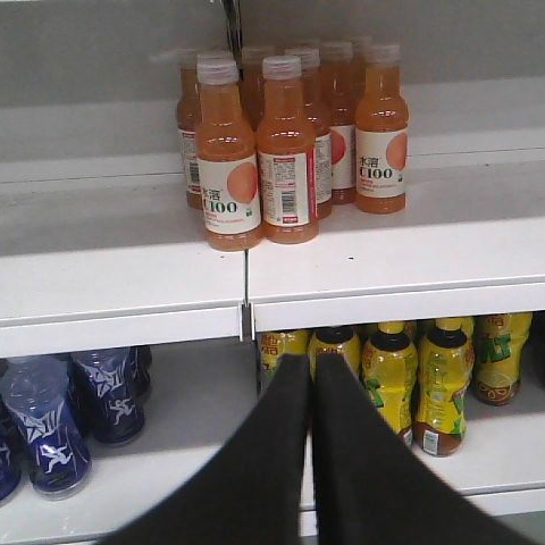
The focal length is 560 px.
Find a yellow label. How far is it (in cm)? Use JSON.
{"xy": [443, 366], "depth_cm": 66.6}
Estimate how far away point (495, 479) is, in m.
0.698
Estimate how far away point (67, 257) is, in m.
0.622
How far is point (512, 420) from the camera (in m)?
0.784
